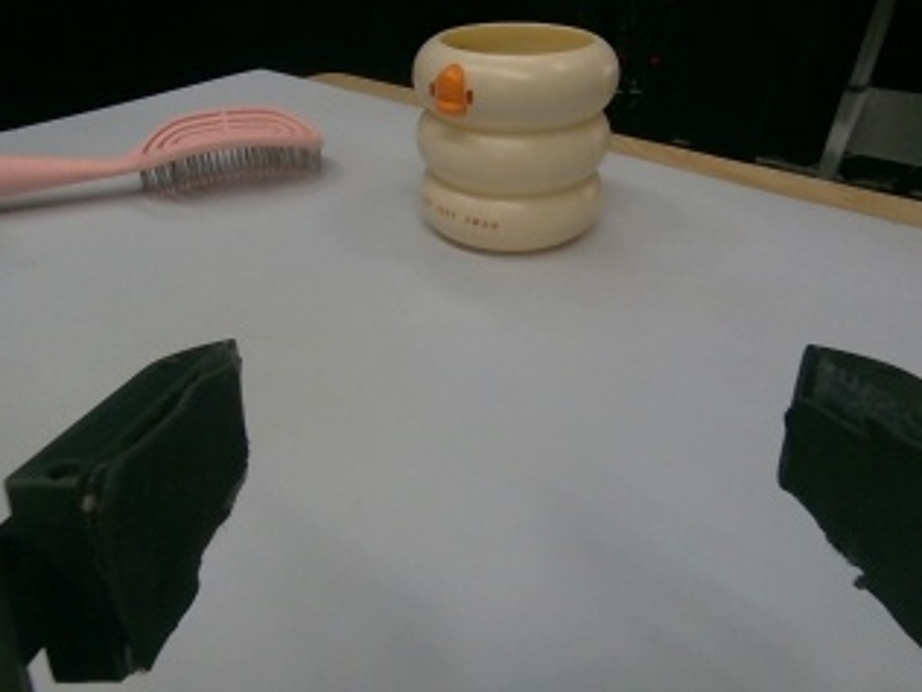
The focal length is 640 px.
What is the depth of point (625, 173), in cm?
43.0
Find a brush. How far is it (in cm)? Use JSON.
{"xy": [129, 164], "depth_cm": 39.1}
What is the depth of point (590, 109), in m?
0.302
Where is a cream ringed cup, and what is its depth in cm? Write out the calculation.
Pixel: (512, 132)
Opposite edges: (418, 138), (608, 138)
Size in the image = 608 - 418 = 190 px
Actual size ≈ 9.5 cm
Depth = focal length * actual size / size in the image = 640 * 9.5 / 190 = 32.0 cm
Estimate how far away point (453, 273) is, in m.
0.323
